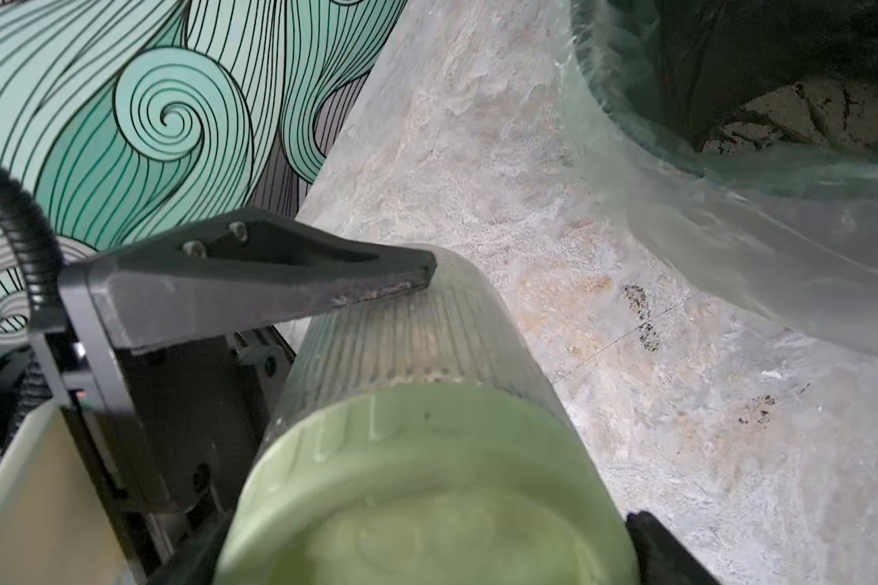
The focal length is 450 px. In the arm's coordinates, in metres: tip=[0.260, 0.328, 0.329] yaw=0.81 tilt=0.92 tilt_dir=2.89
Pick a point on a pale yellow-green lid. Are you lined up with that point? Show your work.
Pale yellow-green lid: pixel (424, 554)
Where the gripper would land if lowered vertically: (427, 539)
Offset right in the picture ≈ 0.007 m
Offset up in the picture ≈ 0.000 m
Picture right, in the arm's axes = (cos(yaw), sin(yaw)) = (cos(0.81), sin(0.81)) = (0.689, 0.724)
Picture up, in the arm's axes = (-sin(yaw), cos(yaw)) = (-0.724, 0.689)
Move = offset right × picture right + offset up × picture up = 0.007 × (0.689, 0.724) + 0.000 × (-0.724, 0.689) = (0.005, 0.005) m
New position = tip + move = (0.260, 0.328) + (0.005, 0.005) = (0.265, 0.333) m
Length of the move = √(0.005² + 0.005²) = 0.007 m
Lined up (within 0.02 m)? 0.007 < 0.02, so yes
